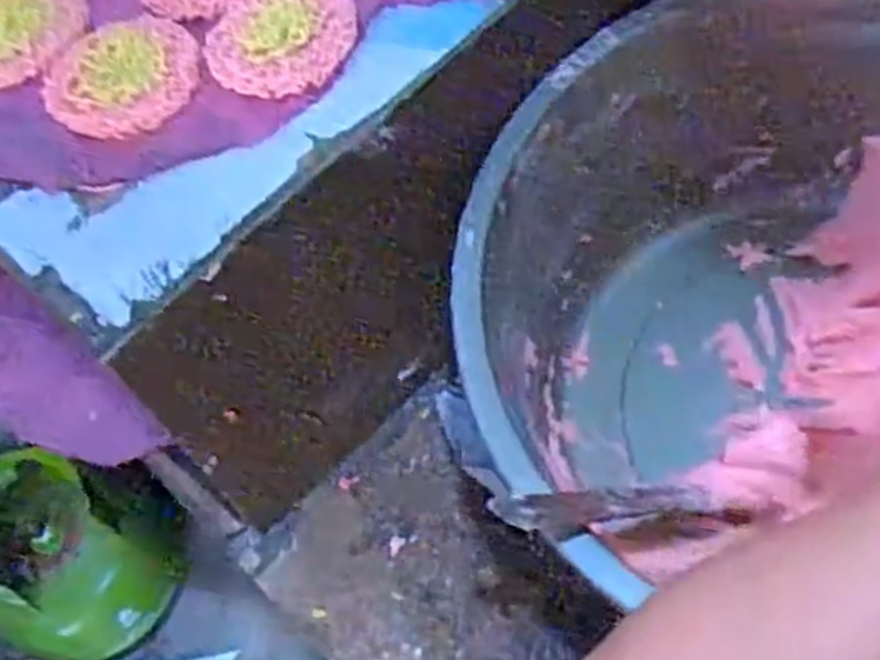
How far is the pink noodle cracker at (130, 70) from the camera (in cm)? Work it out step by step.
Edges: (42, 78), (201, 77)
Physical span ≈ 8.1 cm
Apparent span = √((201 - 42)² + (78 - 77)²) = 159 px
Focal length ≈ 1000 px
Depth = focal length · physical span / apparent span = 1000 · 8.1 / 159 = 50.9 cm
